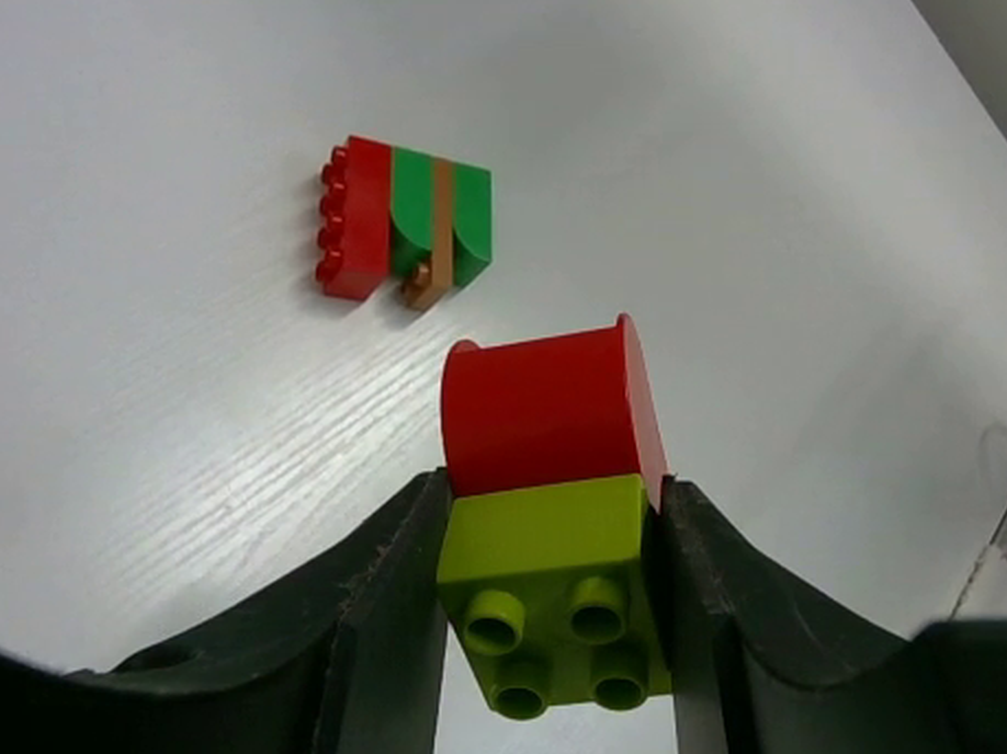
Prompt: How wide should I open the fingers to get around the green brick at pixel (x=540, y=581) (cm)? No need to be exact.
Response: 3cm

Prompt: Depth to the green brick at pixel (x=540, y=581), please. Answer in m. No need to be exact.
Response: 0.12m

